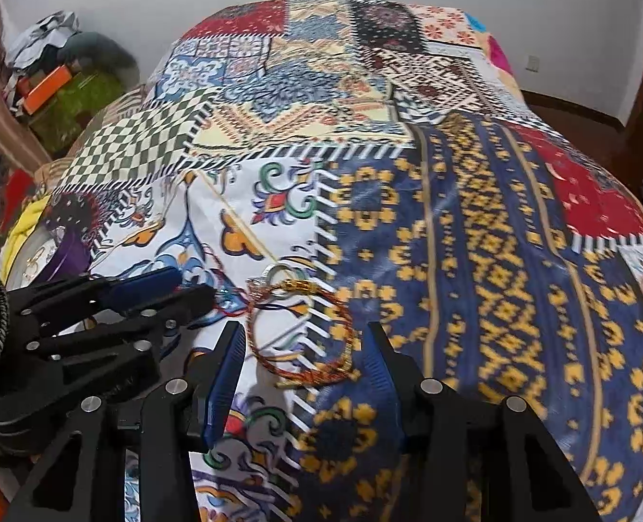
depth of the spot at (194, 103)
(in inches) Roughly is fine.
9 in.
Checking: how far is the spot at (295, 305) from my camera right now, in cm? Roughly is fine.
17 cm.
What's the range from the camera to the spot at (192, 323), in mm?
160 mm.
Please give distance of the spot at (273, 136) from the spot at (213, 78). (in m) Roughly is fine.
0.38 m.
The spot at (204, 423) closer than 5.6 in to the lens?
Yes.
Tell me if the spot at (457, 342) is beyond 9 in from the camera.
No.
